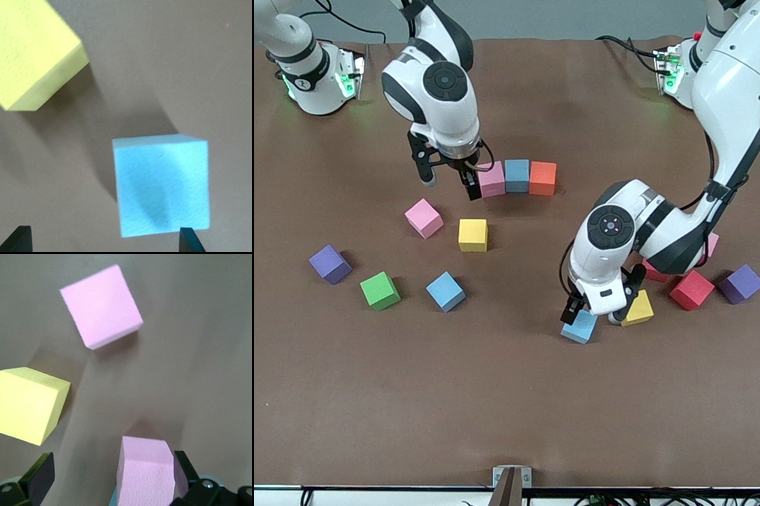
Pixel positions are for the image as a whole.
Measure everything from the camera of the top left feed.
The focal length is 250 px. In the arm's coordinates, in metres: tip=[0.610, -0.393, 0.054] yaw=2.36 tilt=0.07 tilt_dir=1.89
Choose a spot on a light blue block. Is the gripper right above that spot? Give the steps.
Light blue block: pixel (161, 186)
Spot straight below the gripper: (105, 207)
Error right in the picture ≈ 0.038 m
Error up in the picture ≈ 0.036 m
Picture right, in the arm's axes = (cos(yaw), sin(yaw)) = (cos(2.36), sin(2.36)) = (-0.710, 0.704)
Picture up, in the arm's axes = (-sin(yaw), cos(yaw)) = (-0.704, -0.710)
Move = error right · picture right + error up · picture up = 0.038 · (-0.710, 0.704) + 0.036 · (-0.704, -0.710) = (-0.052, 0.001) m
New position = tip + move = (0.610, -0.393) + (-0.052, 0.001) = (0.558, -0.392) m
Distance to move = √((-0.052)² + 0.001²) = 0.052 m
Lined up (within 0.02 m)? 0.052 ≥ 0.02, so no
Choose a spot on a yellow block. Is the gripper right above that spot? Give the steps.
Yellow block: pixel (10, 44)
Spot straight below the gripper: (105, 207)
Error right in the picture ≈ -0.051 m
Error up in the picture ≈ 0.124 m
Picture right, in the arm's axes = (cos(yaw), sin(yaw)) = (cos(2.36), sin(2.36)) = (-0.710, 0.704)
Picture up, in the arm's axes = (-sin(yaw), cos(yaw)) = (-0.704, -0.710)
Move = error right · picture right + error up · picture up = -0.051 · (-0.710, 0.704) + 0.124 · (-0.704, -0.710) = (-0.051, -0.124) m
New position = tip + move = (0.610, -0.393) + (-0.051, -0.124) = (0.559, -0.517) m
Distance to move = √((-0.051)² + (-0.124)²) = 0.134 m
Lined up (within 0.02 m)? 0.134 ≥ 0.02, so no
